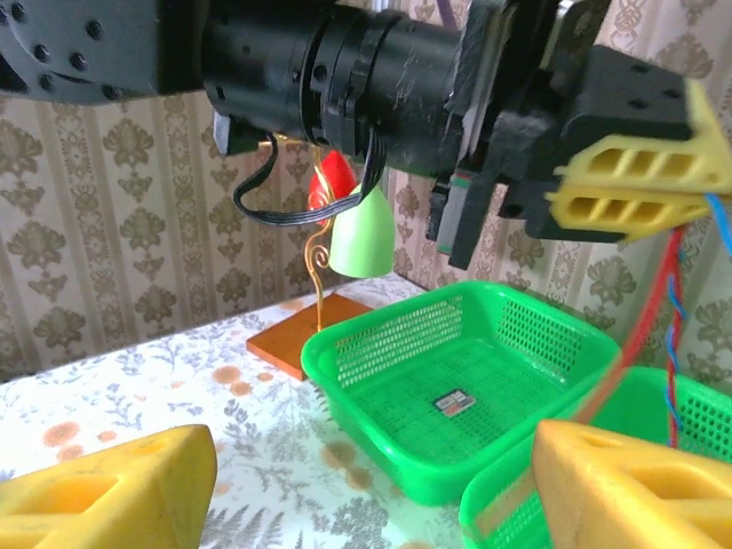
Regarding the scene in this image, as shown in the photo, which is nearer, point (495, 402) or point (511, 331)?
point (495, 402)

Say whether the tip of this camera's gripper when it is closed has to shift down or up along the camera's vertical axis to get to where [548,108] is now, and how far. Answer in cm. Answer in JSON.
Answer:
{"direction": "up", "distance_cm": 8.8}

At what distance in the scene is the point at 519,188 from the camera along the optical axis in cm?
15.4

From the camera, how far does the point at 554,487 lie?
8.6cm

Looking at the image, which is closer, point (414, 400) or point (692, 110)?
point (692, 110)

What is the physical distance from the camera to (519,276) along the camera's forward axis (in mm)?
742

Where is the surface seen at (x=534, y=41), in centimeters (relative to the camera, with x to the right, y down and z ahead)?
(5.0, -7.0, 13.3)

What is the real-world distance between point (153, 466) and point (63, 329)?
0.77 metres

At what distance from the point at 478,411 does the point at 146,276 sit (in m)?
0.57

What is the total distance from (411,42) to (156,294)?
73.0cm

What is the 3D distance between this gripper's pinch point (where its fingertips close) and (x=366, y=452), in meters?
0.45

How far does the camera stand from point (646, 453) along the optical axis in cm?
7.4

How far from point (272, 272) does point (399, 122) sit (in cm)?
76.6

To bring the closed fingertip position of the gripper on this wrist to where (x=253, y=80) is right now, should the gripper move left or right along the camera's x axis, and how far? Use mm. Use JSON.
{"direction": "left", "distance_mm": 45}

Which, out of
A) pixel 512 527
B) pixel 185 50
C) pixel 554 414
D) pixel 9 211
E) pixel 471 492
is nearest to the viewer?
pixel 185 50

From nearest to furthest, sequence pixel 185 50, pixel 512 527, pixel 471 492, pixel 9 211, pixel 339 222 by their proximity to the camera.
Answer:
pixel 185 50, pixel 471 492, pixel 512 527, pixel 339 222, pixel 9 211

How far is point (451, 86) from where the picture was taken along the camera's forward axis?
5.74 inches

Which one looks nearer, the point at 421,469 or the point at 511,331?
the point at 421,469

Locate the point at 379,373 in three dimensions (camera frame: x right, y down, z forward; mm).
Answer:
(14, 141, 634)

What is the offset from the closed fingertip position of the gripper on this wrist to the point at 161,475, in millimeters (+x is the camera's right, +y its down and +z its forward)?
(-35, -3, -22)

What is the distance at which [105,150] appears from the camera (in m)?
0.64

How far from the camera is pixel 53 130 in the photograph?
593 millimetres

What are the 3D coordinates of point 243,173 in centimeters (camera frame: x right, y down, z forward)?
(-22.1, -17.6, 78.0)

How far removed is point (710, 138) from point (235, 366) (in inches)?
24.67

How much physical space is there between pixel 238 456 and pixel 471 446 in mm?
274

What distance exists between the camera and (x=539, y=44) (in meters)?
0.14

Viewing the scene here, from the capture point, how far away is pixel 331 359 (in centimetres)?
57.3
